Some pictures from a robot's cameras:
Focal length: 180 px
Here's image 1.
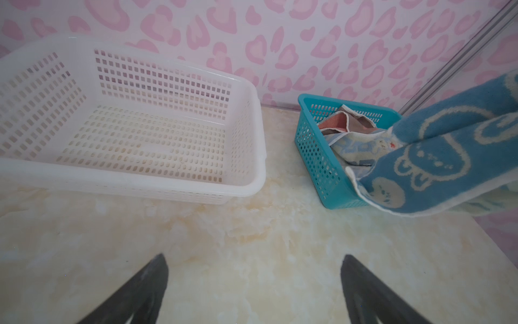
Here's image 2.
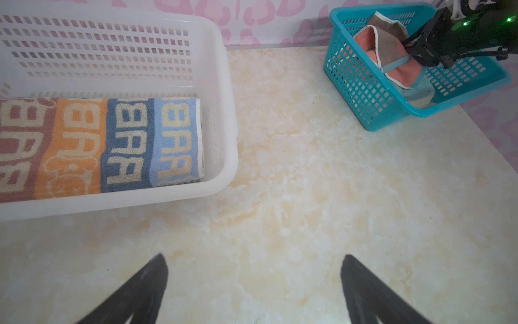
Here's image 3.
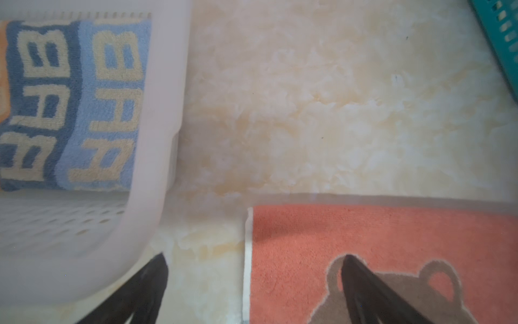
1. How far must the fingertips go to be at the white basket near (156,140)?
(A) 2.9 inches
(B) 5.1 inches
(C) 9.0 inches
A
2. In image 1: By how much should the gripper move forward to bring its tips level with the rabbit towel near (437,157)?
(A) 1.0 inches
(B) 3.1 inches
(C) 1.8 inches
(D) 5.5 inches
D
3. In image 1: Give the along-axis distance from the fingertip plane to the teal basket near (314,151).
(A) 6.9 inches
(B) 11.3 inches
B
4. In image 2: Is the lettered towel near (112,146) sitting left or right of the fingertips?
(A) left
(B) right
A
